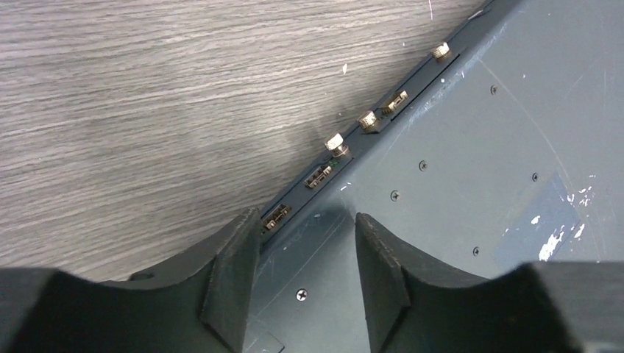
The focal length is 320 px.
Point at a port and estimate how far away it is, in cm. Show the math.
Pixel: (397, 98)
Opposite edges: (382, 113), (404, 91)
Span in the image = √((404 − 382)² + (113 − 91)²) = 31 px
Actual span ≈ 1.8 cm
Distance = focal length × actual span ÷ span in the image = 320 × 1.8 ÷ 31 = 18.6 cm
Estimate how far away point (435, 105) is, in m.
0.175
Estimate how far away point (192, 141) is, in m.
0.167
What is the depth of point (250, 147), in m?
0.179
